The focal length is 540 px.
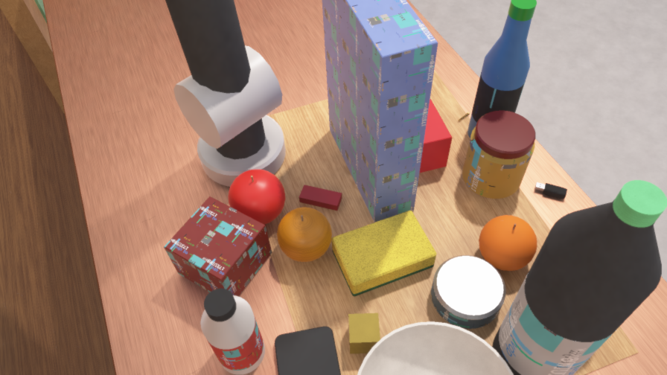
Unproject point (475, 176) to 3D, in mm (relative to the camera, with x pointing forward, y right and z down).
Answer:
(741, 193, -15)

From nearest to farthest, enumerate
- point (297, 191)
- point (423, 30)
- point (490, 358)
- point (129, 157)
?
point (423, 30) < point (490, 358) < point (297, 191) < point (129, 157)

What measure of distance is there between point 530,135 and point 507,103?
7.1 centimetres

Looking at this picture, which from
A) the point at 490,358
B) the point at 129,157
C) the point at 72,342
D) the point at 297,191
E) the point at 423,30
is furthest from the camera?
the point at 72,342

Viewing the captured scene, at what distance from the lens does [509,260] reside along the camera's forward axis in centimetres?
65.2

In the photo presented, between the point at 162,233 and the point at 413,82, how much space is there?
0.408m

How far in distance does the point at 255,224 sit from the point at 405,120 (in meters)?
0.223

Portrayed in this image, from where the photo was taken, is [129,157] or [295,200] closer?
[295,200]

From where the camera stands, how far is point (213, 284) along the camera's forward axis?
65.5 cm

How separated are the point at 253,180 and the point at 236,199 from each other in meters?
0.033

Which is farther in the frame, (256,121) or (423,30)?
(256,121)

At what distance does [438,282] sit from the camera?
25.55 inches

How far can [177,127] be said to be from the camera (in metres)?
0.870

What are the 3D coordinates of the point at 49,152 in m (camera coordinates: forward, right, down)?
(1.309, -0.684, -0.083)

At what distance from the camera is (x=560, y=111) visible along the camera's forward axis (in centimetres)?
213.2

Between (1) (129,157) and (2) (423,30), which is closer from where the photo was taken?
(2) (423,30)

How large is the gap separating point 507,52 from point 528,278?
1.060 feet

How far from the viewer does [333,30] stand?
0.658m

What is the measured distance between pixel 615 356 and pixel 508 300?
0.130m

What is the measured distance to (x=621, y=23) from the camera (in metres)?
2.450

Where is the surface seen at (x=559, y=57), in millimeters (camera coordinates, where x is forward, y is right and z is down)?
(2325, 966, -555)

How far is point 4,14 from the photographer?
1.372 meters

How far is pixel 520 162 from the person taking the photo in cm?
69.7
